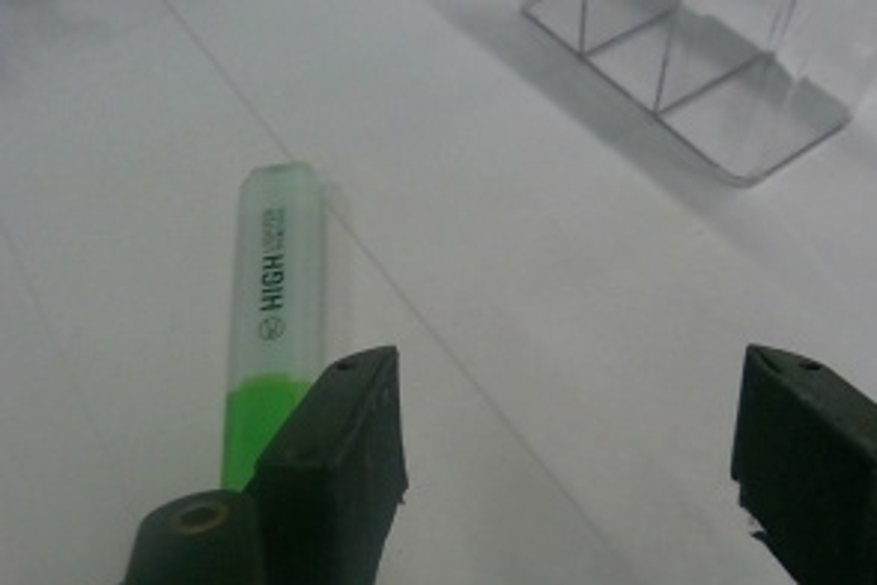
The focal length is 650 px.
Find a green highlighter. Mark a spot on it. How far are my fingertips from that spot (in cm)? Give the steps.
Where the fingertips would meet: pixel (563, 395), depth ≈ 11.2 cm
Green highlighter: pixel (278, 285), depth ≈ 18.2 cm
Ahead = object depth − fingertip depth = 18.2 − 11.2 = 7.0 cm
Right of the fingertips ≈ -7.4 cm
Down from the fingertips ≈ -2.7 cm
Distance = √(ahead² + right² + down²) = √(7.0² + (-7.4)² + (-2.7)²) = 10.5 cm
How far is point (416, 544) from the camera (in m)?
0.160
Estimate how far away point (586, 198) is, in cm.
21.3
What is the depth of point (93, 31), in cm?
26.6
